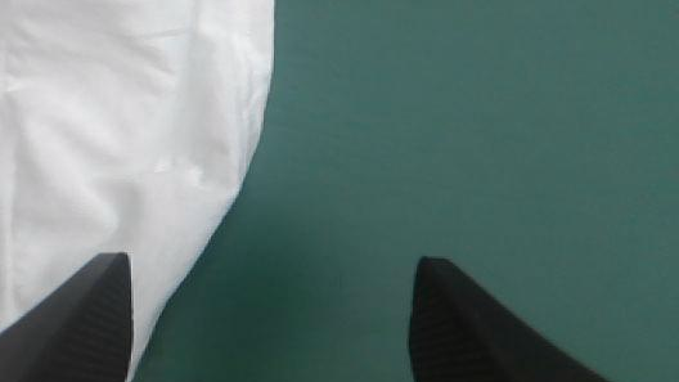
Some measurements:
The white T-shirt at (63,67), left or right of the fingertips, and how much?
Close to 8.5 cm left.
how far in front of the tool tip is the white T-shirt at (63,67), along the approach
That'd be 15.2 cm.
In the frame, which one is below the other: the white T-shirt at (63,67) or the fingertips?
In the frame, the fingertips are below the white T-shirt at (63,67).
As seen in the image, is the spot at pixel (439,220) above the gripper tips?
Yes.
